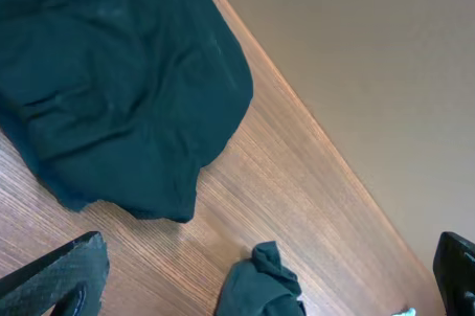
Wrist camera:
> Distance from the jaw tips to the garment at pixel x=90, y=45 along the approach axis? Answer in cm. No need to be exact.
23 centimeters
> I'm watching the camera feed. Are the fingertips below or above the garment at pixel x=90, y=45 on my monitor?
below
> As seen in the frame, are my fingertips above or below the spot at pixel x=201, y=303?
above
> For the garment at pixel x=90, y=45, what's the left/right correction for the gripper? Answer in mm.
left 160 millimeters
